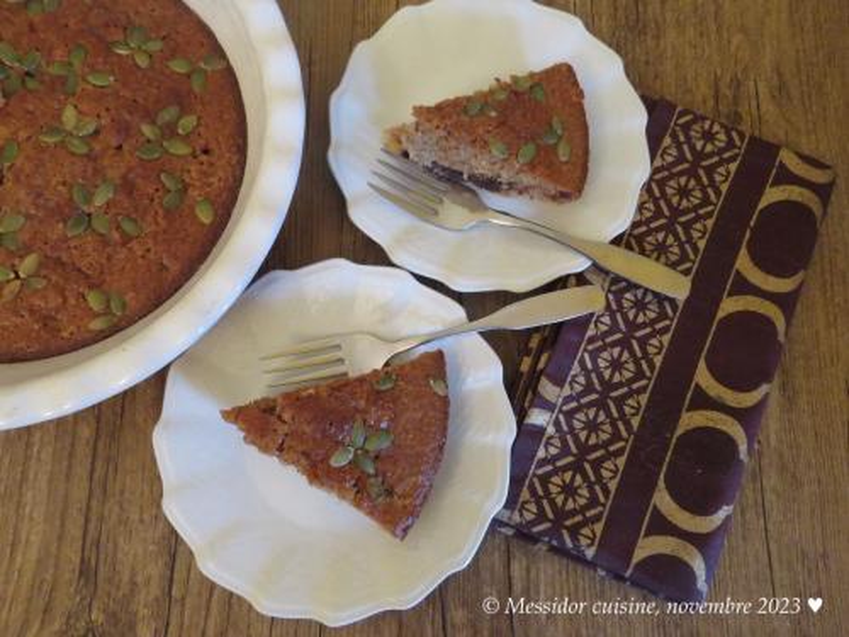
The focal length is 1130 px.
Find the distance between the patterned napkin seen at (669, 362) and the camera. In centimetres, please. 51.6 cm
Work out how far the fork handle seen at (525, 315) is from the silver fork seen at (384, 350). In centimetres, please. 6.6 cm
please estimate depth for the white scalloped plate seen at (296, 515)
In centimetres, please. 49.2 cm
Could you work out the distance between the white scalloped plate seen at (296, 515) and the patterned napkin seen at (669, 362)? In centimetres, please. 18.2 cm
Please report the distance between the lens and the fork handle seen at (525, 315). In centimetres, please. 51.1 cm
